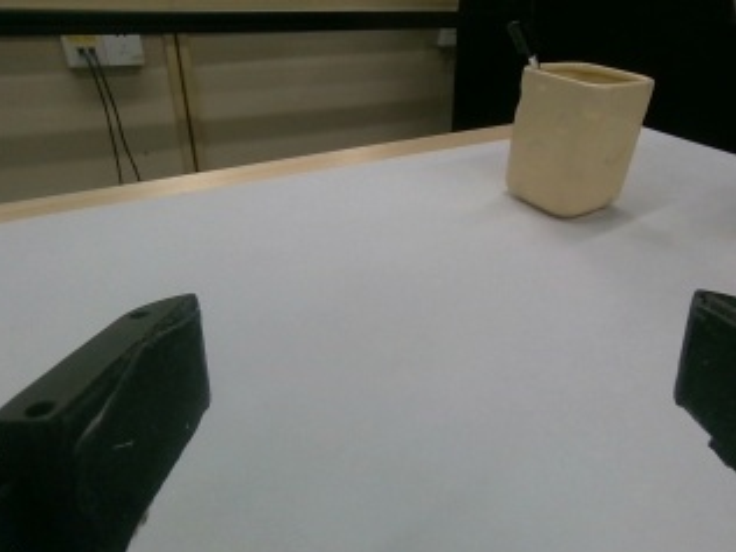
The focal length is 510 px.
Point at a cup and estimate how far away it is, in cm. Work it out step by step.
Pixel: (576, 138)
Edges: (513, 126), (631, 152)
Apparent span = √((631 − 513)² + (152 − 126)²) = 121 px
Real span ≈ 9.6 cm
Depth = focal length × real span ÷ apparent span = 510 × 9.6 ÷ 121 = 40.5 cm
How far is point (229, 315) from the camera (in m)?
0.287
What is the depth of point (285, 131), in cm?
160.3
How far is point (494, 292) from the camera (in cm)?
32.4
